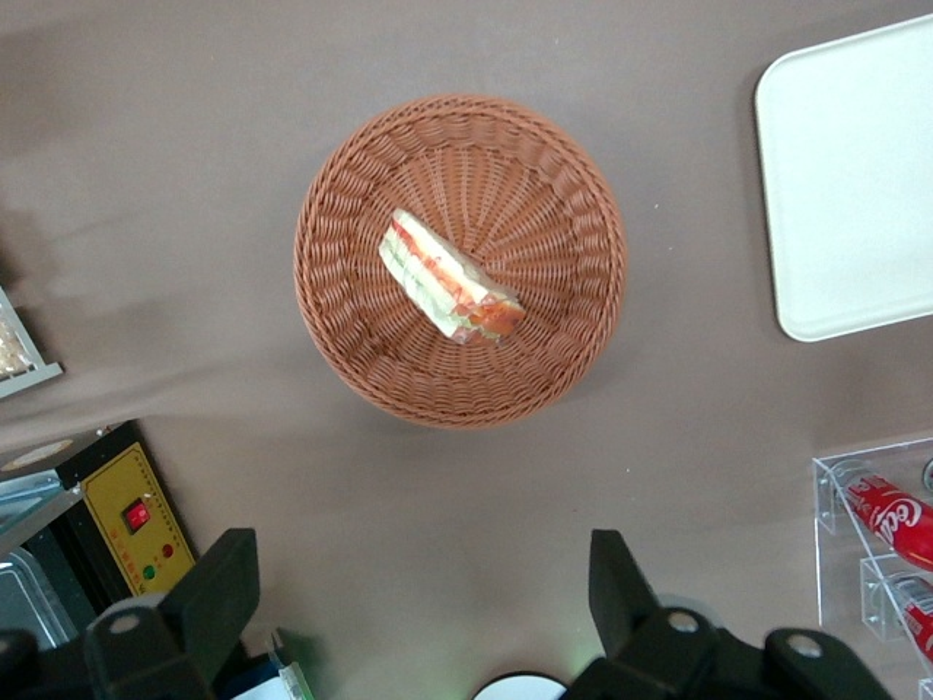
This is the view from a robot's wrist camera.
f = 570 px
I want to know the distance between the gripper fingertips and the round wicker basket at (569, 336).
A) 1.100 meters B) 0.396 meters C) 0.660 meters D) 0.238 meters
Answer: B
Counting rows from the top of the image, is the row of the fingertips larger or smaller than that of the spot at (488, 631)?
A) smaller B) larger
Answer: A
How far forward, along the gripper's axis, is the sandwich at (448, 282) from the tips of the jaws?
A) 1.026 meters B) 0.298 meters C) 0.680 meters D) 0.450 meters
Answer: B
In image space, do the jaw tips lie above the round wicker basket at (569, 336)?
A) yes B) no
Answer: B
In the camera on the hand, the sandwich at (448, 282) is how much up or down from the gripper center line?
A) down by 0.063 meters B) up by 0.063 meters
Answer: B
